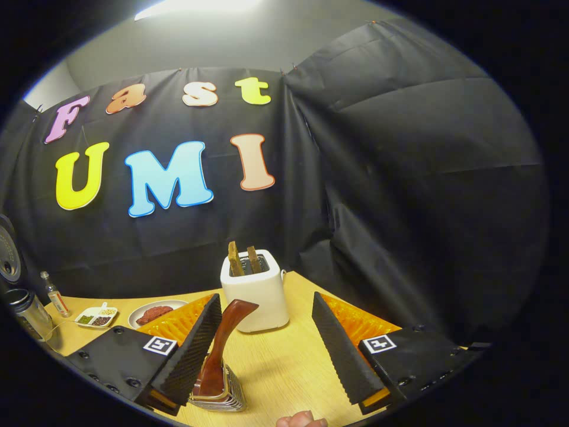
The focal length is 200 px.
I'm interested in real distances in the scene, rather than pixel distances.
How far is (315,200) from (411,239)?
46.1cm

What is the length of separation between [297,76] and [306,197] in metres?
0.862

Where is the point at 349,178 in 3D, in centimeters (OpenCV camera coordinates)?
(27.7, -16.9, 76.0)

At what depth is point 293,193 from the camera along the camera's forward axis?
2.802 feet

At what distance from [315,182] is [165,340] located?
86.3 centimetres

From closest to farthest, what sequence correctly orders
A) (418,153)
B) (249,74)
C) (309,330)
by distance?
(309,330)
(418,153)
(249,74)

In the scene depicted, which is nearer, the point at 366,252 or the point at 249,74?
the point at 366,252

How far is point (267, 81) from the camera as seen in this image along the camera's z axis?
2.941ft

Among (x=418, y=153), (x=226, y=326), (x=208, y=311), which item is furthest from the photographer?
(x=418, y=153)

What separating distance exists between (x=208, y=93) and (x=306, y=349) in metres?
1.165

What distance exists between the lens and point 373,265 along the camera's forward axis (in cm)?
64.2

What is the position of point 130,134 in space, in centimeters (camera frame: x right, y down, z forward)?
(-64.9, -39.8, 54.0)

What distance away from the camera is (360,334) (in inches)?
3.01

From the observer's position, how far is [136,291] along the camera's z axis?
52.1 cm

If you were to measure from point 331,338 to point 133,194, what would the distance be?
2.572ft

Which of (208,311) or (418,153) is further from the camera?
(418,153)

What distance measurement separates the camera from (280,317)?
34.5cm

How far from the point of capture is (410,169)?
1.685 feet

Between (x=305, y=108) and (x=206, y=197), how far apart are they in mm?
740

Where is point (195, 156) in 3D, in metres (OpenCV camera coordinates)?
(-0.356, -0.266, 0.682)

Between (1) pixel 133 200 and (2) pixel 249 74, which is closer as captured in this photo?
(1) pixel 133 200

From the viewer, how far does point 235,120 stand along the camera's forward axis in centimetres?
77.7

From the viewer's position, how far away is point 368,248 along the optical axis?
0.685m
